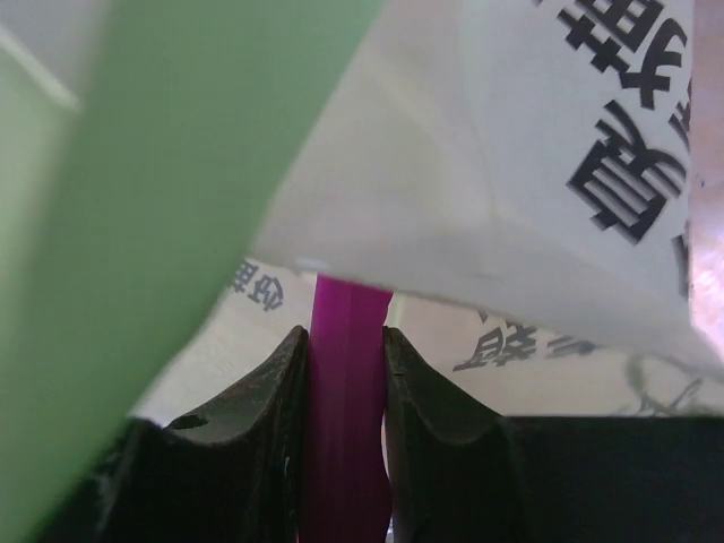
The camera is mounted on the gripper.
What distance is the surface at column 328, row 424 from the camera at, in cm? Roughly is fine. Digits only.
11
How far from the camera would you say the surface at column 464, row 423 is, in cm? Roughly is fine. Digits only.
7
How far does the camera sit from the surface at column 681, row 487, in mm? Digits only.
31
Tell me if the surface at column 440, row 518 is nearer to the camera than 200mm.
Yes
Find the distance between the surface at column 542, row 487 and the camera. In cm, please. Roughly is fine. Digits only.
3
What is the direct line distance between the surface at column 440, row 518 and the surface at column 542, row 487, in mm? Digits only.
35
